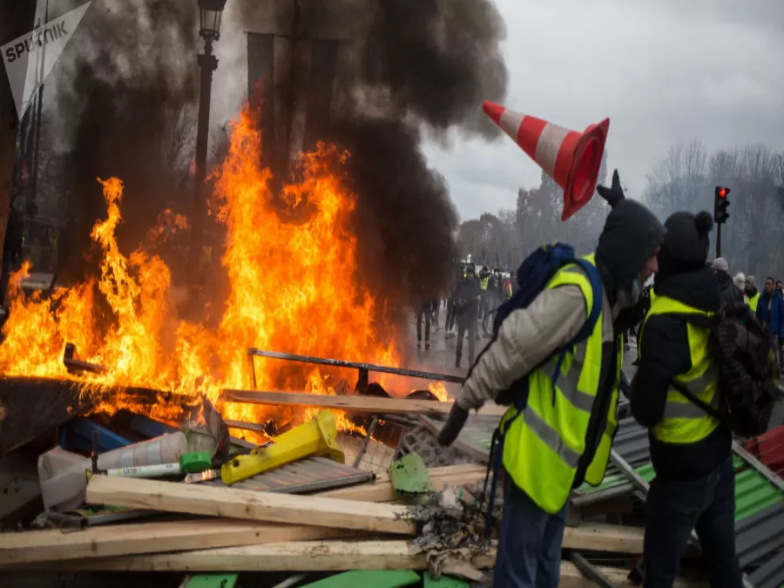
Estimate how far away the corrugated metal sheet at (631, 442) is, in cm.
477.0
